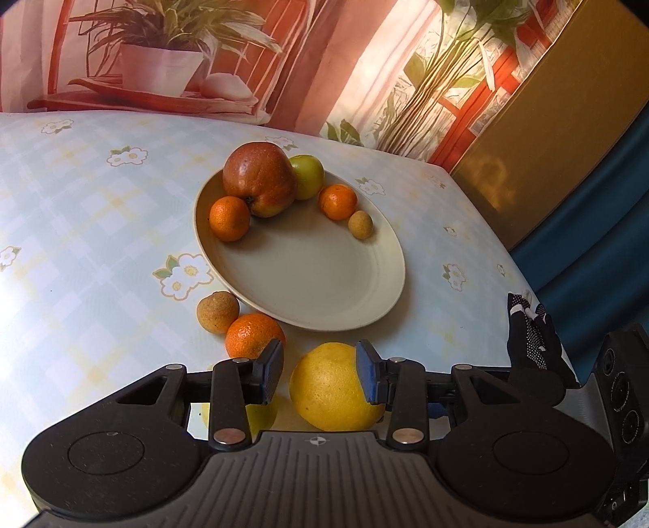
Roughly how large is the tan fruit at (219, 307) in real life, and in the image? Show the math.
Physical size ~ 2.9 cm
Edge pixels: (203, 328), (231, 293)
Size in pixels = sqrt((231 - 203)**2 + (328 - 293)**2) = 45 px
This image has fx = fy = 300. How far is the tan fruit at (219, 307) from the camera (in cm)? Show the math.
Distance from the camera = focal length * physical size / size in pixels = 300 * 2.9 / 45 = 19.3 cm
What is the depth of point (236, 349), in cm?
17.3
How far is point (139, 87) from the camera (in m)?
0.356
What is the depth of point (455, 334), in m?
0.295
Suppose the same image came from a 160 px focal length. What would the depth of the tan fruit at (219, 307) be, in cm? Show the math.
Distance from the camera = focal length * physical size / size in pixels = 160 * 2.9 / 45 = 10.3 cm
